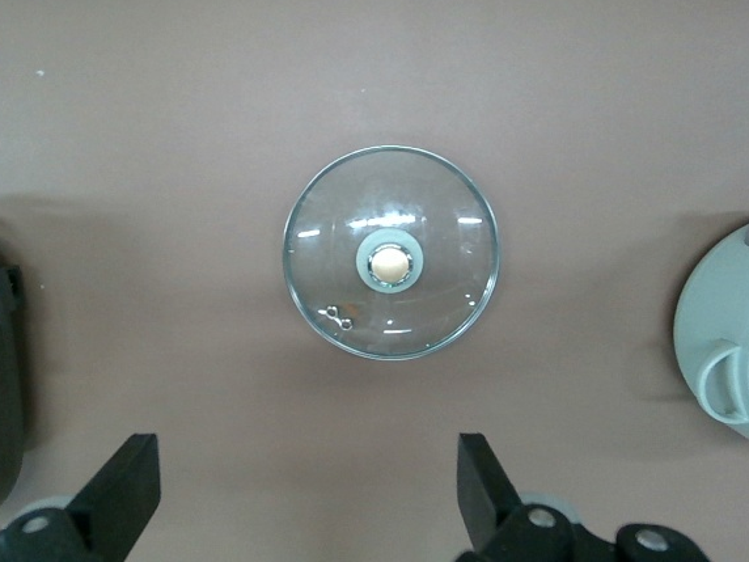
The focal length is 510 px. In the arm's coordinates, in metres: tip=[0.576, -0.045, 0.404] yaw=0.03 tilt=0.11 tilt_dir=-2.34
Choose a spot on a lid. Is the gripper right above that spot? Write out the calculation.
Lid: pixel (392, 260)
Going straight down, the gripper lands at: (360, 253)
Gap right in the image ≈ 0.033 m
Gap up in the image ≈ -0.005 m
Image right, in the arm's axes = (cos(yaw), sin(yaw)) = (cos(0.03), sin(0.03)) = (1.000, 0.030)
Image up, in the arm's axes = (-sin(yaw), cos(yaw)) = (-0.030, 1.000)
Move = gap right · image right + gap up · image up = 0.033 · (1.000, 0.030) + (-0.005) · (-0.030, 1.000) = (0.033, -0.004) m
New position = tip + move = (0.576, -0.045) + (0.033, -0.004) = (0.609, -0.049) m
Length of the move = √(0.033² + (-0.004)²) = 0.033 m
Lined up (within 0.02 m)? 0.033 ≥ 0.02, so no
